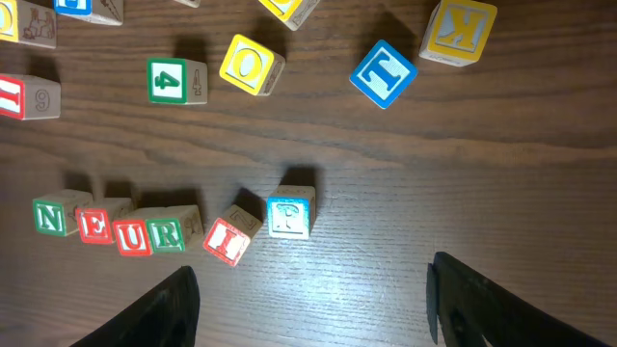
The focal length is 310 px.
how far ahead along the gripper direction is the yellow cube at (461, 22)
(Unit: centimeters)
12.1

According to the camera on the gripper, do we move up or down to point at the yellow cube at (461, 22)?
up

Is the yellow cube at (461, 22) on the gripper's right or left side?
right

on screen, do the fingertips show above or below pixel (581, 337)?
above

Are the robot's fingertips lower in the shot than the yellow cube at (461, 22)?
yes

